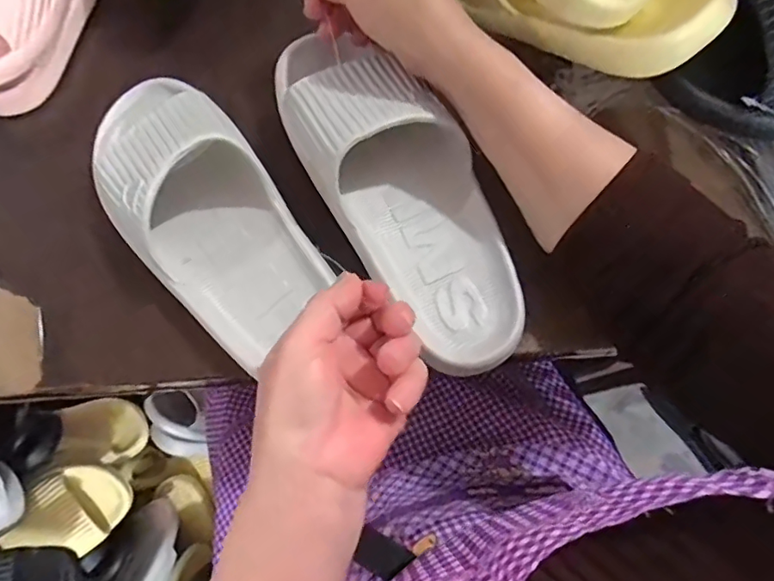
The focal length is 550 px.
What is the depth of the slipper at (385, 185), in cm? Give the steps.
Edge pixels: (307, 34), (503, 362)
True size parallel to the image plane: about 25.3 cm
Size in pixels = sqrt((503 - 307)^2 + (362 - 34)^2) = 382 px
Distance from the camera = focal length * true size / size in pixels = 550 * 25.3 / 382 = 36.4 cm
